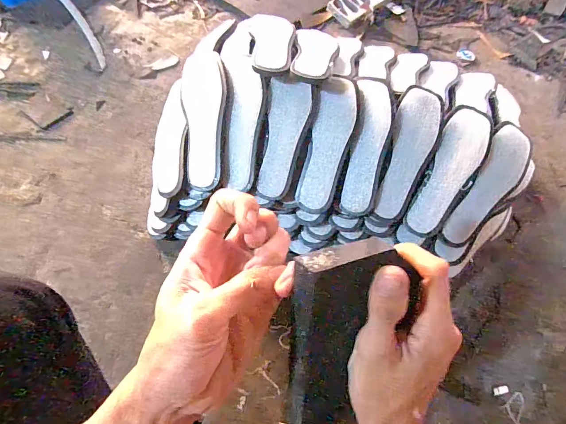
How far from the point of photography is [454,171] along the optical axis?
1.870 ft

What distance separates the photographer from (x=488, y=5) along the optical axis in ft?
3.586

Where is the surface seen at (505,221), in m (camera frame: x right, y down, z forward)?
(0.437, 0.019, 0.678)

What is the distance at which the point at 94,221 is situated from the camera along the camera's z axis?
68.1cm

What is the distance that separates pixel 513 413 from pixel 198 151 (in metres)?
0.721

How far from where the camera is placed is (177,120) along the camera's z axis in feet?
1.951

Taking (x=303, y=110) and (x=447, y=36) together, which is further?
(x=447, y=36)

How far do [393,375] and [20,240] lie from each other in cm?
70.9

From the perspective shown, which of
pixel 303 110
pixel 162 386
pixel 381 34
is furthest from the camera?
pixel 381 34

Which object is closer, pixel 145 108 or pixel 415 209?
pixel 415 209

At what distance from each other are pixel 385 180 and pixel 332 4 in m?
0.720

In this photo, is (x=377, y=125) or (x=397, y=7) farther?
(x=397, y=7)

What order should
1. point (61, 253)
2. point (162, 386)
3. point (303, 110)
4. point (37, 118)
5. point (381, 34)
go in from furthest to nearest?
point (381, 34), point (37, 118), point (61, 253), point (303, 110), point (162, 386)

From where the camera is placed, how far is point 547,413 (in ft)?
1.993

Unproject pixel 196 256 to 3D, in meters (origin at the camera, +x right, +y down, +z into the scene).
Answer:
(-0.057, 0.030, 0.229)

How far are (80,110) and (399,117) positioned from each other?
0.703 m

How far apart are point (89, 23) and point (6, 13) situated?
0.232 m

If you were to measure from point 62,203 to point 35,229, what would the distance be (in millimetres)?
68

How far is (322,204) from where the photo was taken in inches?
22.47

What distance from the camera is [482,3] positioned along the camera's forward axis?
109.6 centimetres

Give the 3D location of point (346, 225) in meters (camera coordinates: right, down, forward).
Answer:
(0.114, 0.025, 0.624)

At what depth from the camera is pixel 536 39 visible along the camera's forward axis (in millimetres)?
1039

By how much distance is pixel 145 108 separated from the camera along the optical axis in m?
0.846
